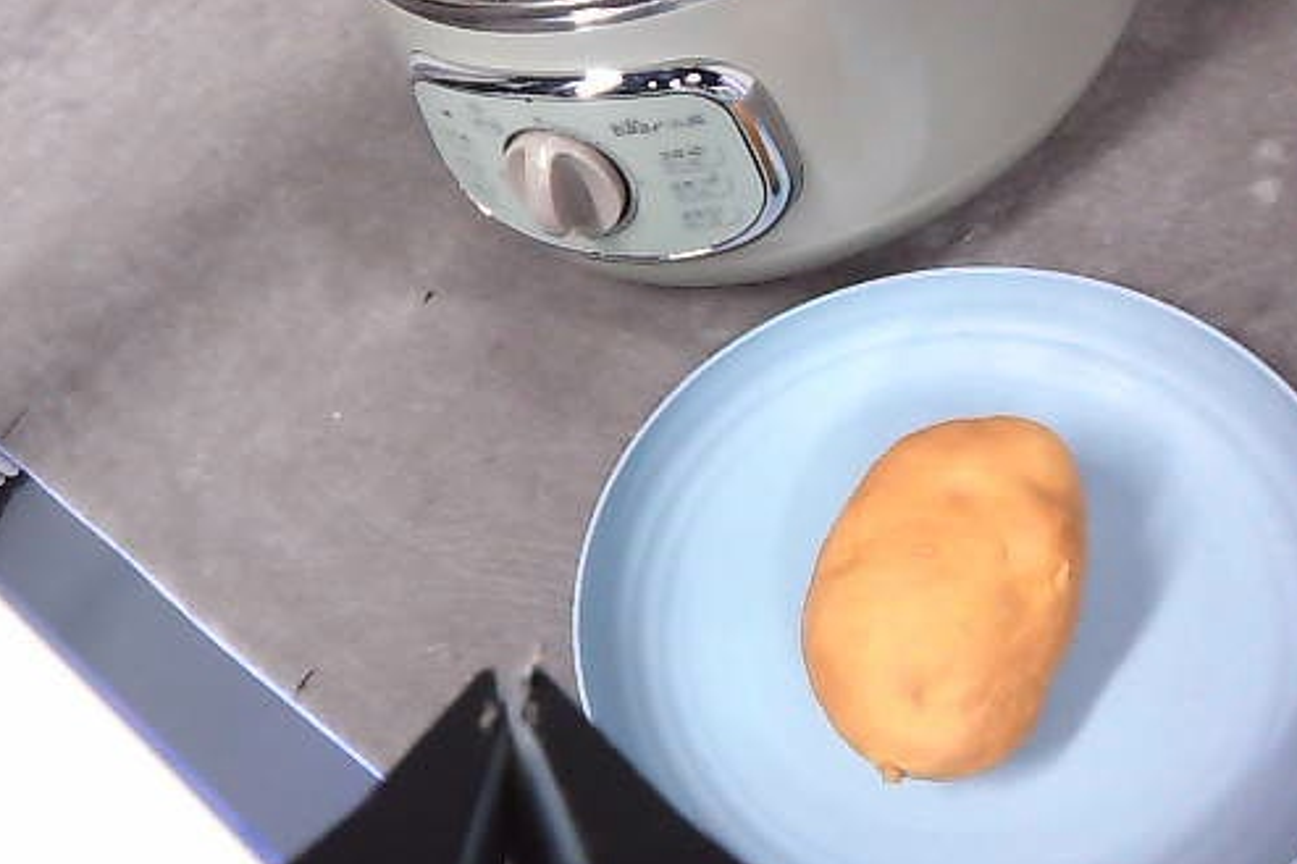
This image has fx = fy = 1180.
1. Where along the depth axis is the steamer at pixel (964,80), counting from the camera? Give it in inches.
12.7 in.
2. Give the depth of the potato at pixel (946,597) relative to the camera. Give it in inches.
10.8 in.
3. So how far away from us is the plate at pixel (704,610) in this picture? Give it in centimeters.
35.5 cm.
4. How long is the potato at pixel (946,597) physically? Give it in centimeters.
9.5 cm.
